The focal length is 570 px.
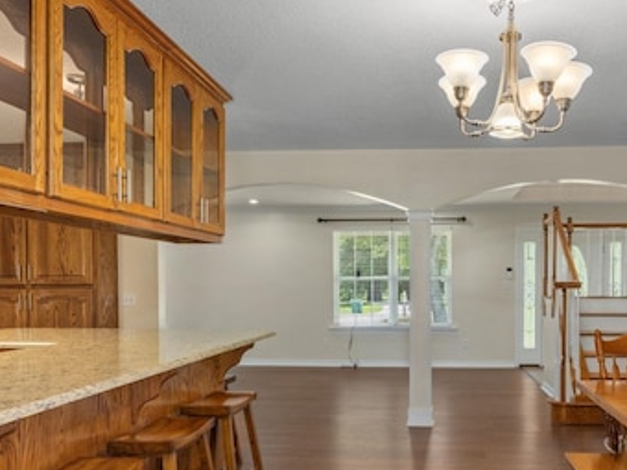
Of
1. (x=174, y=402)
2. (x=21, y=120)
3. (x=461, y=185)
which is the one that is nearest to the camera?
(x=21, y=120)

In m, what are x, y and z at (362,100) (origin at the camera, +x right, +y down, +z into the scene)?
(0.31, -0.78, 3.40)

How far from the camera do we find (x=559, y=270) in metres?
6.54

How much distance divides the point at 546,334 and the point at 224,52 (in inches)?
182

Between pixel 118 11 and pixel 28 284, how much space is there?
9.97ft

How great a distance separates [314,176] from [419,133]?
1006mm

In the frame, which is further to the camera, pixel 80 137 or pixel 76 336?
pixel 76 336

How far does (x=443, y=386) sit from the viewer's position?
5.95 meters

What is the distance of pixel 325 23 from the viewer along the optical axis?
2428 millimetres

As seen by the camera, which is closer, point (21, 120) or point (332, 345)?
point (21, 120)

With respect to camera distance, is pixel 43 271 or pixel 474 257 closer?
pixel 43 271

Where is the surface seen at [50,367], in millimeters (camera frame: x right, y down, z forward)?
(-941, 498, 2258)

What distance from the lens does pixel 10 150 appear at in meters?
1.92

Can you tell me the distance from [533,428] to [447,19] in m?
3.23

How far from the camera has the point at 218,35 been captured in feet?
8.66

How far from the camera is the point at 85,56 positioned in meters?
2.26

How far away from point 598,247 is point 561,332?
9.04 feet

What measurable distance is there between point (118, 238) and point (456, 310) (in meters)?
4.16

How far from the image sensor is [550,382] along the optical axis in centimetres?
543

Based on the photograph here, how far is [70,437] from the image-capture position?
2.20 m

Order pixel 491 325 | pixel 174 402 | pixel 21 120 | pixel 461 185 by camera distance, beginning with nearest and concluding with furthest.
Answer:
pixel 21 120, pixel 174 402, pixel 461 185, pixel 491 325

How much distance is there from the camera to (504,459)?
11.3 ft

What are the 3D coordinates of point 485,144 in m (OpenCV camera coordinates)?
(1.33, -0.68, 4.24)
